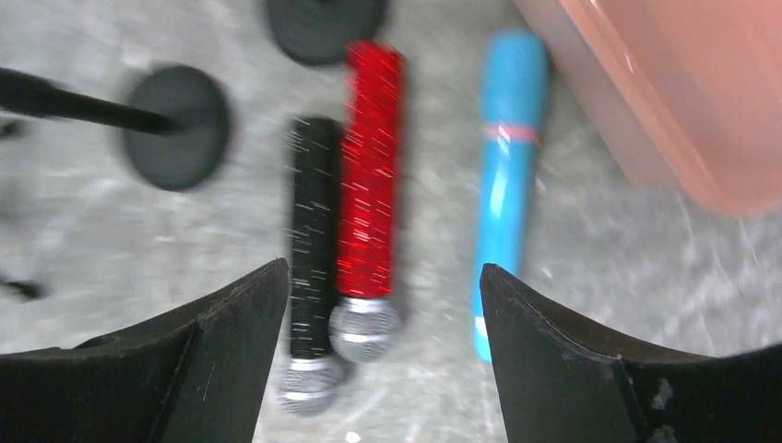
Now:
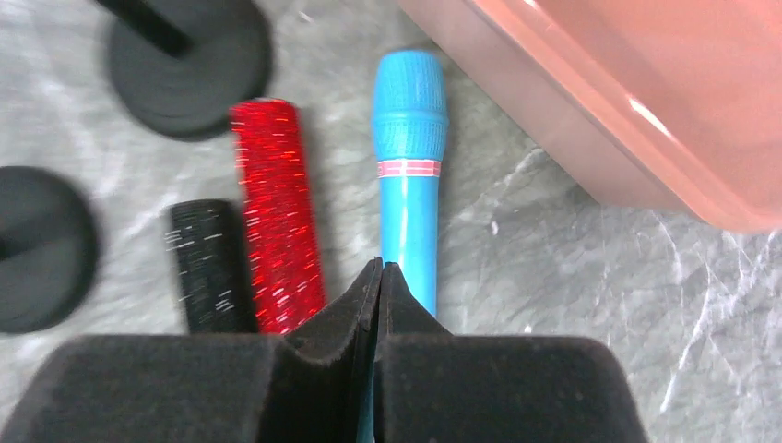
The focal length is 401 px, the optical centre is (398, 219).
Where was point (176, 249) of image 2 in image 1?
[293, 152]
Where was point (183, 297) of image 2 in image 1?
[293, 190]
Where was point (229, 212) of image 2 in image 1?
[335, 131]
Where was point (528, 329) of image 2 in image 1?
[550, 275]
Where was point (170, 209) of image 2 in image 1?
[290, 120]
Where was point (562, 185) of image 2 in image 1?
[604, 160]
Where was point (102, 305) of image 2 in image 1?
[226, 182]
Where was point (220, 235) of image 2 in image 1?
[328, 149]
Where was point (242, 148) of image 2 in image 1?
[358, 85]
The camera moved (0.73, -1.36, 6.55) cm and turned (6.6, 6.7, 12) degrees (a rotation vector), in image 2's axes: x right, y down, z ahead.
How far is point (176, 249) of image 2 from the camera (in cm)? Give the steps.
Same point in image 1: (293, 152)
Lens distortion: small
Corrected for the turn = (293, 152) rotated by (-6.6, -6.7, -12) degrees = (235, 226)
Disparity in x = 235 - 176 = 59 px
Pixels from centre = 235 - 398 = -163 px
Depth = (focal length * move right - pixels from centre * move ahead) / disparity = (401 * 0.73 - (-163) * 6.55) / 59 = (292.73 - (-1067.65)) / 59 = 1360.38 / 59 = 23.1 cm
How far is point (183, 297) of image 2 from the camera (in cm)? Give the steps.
Same point in image 1: (293, 190)
Lens distortion: small
Corrected for the turn = (293, 190) rotated by (-6.6, -6.7, -12) degrees = (242, 264)
Disparity in x = 242 - 183 = 59 px
Pixels from centre = 242 - 398 = -156 px
Depth = (focal length * move right - pixels from centre * move ahead) / disparity = (401 * 0.73 - (-156) * 6.55) / 59 = (292.73 - (-1021.8)) / 59 = 1314.53 / 59 = 22.3 cm
